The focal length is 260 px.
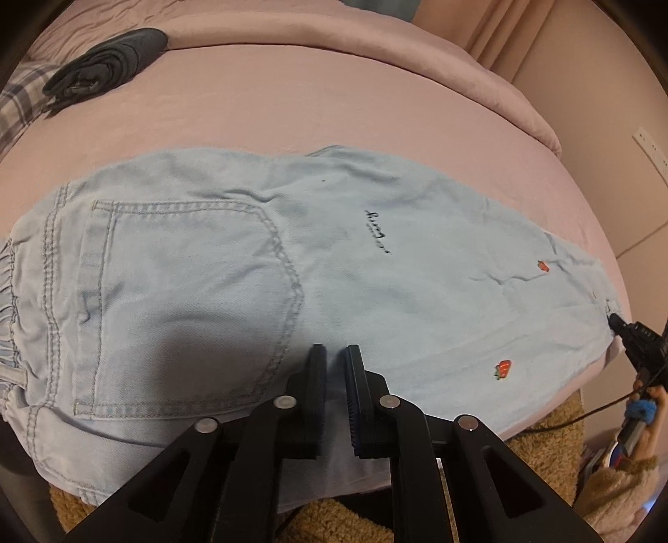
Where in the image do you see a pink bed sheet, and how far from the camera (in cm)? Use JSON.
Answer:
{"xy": [334, 96], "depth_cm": 25.0}

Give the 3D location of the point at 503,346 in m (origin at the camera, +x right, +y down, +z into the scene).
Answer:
(0.113, 0.040, 0.139)

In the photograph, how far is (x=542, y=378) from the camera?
138mm

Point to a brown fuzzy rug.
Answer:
[543,426]

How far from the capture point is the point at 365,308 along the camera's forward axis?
0.422ft

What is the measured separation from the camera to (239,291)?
0.12m

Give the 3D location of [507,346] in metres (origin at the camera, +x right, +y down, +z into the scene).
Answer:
(0.118, 0.040, 0.140)

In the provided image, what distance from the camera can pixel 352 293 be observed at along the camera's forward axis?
0.13 meters

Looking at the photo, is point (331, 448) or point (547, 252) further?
point (547, 252)

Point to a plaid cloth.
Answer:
(21, 105)

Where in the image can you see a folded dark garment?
(105, 67)

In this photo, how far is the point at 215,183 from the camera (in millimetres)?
141

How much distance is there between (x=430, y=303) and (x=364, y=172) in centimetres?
9.5

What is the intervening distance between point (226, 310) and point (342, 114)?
0.23 meters

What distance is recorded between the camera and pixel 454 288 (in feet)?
0.49

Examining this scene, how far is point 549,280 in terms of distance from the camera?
0.19 m

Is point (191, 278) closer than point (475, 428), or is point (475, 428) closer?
point (475, 428)

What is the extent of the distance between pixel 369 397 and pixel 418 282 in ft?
0.27

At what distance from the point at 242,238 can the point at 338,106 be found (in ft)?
0.69

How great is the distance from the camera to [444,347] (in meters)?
0.13

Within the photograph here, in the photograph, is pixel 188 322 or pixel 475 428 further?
pixel 188 322
